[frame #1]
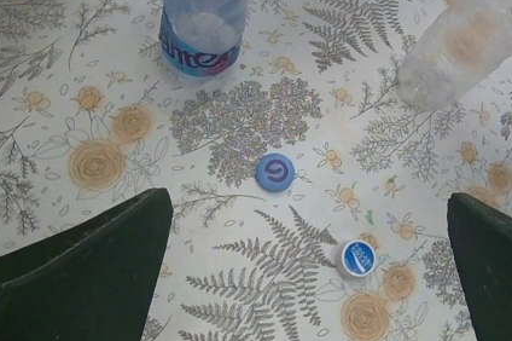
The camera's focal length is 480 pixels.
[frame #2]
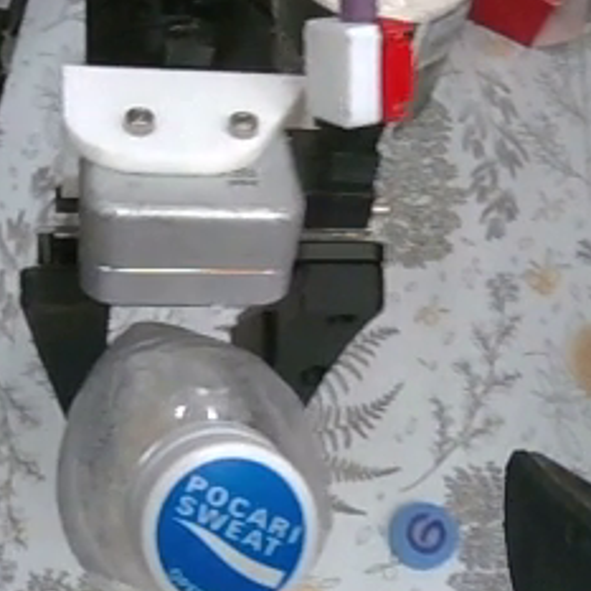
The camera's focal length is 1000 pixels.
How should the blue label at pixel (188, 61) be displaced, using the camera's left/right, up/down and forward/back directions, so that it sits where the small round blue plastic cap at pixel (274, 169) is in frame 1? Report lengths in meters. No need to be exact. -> 0.06 m right, 0.08 m down, 0.03 m forward
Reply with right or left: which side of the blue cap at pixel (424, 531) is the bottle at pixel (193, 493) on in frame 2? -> left
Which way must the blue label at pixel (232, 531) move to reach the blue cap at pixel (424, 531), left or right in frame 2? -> right
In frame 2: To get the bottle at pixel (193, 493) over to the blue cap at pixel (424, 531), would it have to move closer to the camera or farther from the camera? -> farther
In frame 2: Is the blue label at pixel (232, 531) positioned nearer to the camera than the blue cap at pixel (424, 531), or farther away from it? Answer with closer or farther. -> closer
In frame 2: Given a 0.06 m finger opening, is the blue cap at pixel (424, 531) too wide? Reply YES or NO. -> NO
